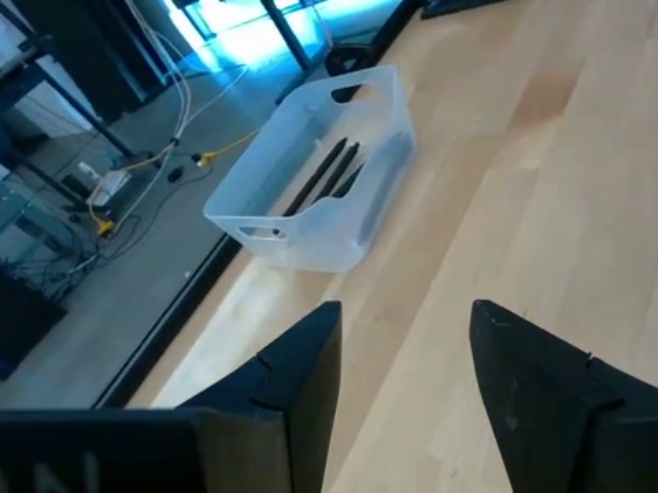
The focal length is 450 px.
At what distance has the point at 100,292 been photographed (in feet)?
8.252

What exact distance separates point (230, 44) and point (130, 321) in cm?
274.8

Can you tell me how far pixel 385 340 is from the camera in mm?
320

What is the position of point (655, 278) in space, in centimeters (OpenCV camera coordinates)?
(19.5, 1.9, 24.8)

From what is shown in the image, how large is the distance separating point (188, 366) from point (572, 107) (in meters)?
0.414

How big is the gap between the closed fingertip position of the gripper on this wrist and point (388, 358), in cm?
21.0

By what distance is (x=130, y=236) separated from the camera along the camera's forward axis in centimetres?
279.7

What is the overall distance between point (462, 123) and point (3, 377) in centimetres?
285.4

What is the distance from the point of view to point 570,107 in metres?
0.377

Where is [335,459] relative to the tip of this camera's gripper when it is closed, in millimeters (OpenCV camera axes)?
(-15, 115, 172)

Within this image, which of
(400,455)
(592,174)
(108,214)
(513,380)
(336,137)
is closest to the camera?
(513,380)

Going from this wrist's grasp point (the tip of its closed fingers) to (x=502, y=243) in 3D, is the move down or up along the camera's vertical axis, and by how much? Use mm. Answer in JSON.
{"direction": "up", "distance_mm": 23}

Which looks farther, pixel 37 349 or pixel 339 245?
pixel 37 349

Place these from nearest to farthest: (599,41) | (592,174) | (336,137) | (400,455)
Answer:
(400,455) < (592,174) < (599,41) < (336,137)

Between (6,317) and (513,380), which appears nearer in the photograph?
(513,380)

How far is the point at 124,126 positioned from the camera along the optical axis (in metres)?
4.355

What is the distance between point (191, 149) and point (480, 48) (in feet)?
9.744

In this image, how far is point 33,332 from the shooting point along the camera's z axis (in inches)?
101.15

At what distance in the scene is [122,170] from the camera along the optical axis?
3.313 m

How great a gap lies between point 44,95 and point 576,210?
4.402m

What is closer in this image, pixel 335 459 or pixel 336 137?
pixel 335 459

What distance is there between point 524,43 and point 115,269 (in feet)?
8.492

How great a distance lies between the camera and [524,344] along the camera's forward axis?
0.250 ft

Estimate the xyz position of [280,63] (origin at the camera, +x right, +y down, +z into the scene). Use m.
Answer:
(-0.372, -1.428, 3.512)

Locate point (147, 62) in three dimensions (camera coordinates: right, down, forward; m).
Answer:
(-1.599, -1.634, 4.072)

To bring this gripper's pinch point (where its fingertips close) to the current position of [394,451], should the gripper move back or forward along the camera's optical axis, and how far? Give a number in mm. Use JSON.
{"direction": "forward", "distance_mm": 156}

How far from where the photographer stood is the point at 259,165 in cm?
47.1
